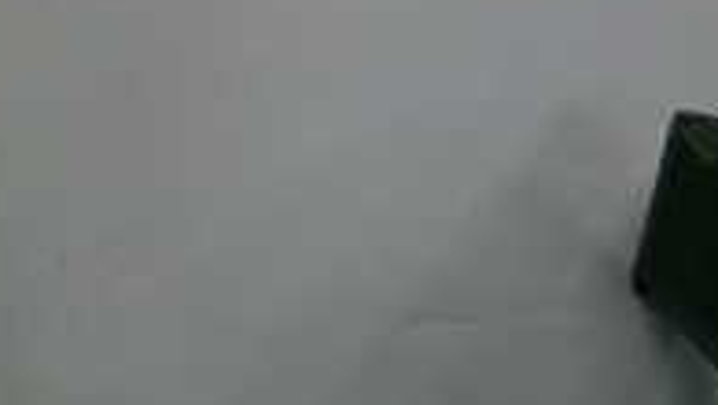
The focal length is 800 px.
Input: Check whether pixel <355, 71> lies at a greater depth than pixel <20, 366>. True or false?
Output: True.
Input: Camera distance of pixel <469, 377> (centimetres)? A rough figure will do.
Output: About 10cm.
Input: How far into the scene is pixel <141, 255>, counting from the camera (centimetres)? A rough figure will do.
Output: About 9cm.
